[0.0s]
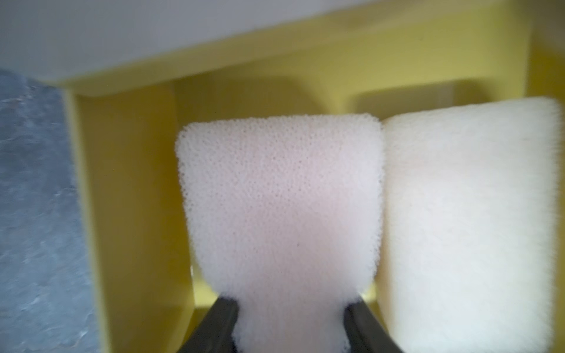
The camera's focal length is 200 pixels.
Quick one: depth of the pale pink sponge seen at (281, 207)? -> Approximately 6.3 centimeters.
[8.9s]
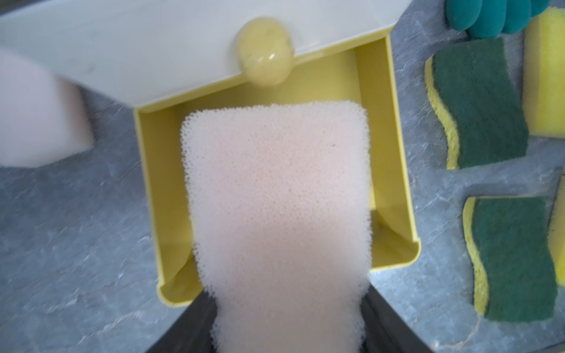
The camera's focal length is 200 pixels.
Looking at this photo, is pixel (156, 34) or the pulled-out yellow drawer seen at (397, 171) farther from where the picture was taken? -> The pulled-out yellow drawer seen at (397, 171).
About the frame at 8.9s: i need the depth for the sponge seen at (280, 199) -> Approximately 6.7 centimeters.
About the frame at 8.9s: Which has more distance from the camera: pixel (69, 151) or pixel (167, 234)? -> Pixel (69, 151).
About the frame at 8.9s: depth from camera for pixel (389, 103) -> Approximately 15.4 centimeters.
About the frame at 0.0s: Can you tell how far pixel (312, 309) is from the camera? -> Approximately 6.6 centimeters.
